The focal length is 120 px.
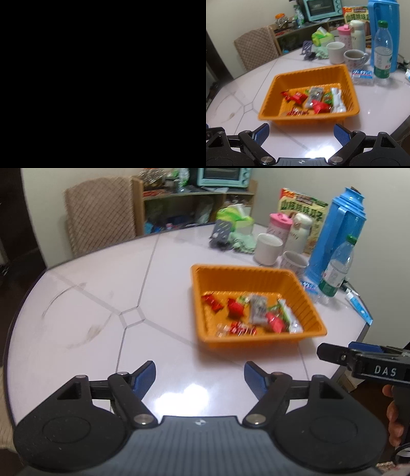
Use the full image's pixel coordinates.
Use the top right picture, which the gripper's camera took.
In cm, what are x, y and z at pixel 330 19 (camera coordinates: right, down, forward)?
(26.9, -74.4, 122.3)

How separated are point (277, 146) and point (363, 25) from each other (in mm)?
559

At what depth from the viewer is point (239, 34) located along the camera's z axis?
1.222 metres

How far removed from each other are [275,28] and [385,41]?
126.0 cm

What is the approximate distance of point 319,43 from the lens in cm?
68.7

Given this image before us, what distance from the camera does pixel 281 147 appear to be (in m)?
0.291

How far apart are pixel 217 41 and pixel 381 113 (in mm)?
1728

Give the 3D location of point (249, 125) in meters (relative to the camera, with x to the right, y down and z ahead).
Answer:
(-0.213, 0.152, 0.376)

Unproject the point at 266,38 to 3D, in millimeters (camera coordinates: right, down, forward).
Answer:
(-443, -501, 1189)

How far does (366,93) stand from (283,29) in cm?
117.1

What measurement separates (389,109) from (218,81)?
11.811 ft

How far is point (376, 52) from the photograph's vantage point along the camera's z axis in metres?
0.324

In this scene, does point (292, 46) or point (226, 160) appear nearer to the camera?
point (226, 160)

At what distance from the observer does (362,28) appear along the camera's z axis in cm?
44.3

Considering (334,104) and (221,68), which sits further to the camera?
(221,68)

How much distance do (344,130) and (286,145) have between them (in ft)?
0.814

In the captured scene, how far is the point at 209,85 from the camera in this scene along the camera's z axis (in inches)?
91.31

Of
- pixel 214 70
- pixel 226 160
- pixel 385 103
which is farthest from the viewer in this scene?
pixel 214 70

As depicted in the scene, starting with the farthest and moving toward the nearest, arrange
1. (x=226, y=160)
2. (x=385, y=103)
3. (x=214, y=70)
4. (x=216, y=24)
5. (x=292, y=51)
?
1. (x=214, y=70)
2. (x=216, y=24)
3. (x=292, y=51)
4. (x=385, y=103)
5. (x=226, y=160)

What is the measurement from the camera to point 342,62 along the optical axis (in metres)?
0.532

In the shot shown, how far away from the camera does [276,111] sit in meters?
0.380

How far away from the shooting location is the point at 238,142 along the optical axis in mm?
74
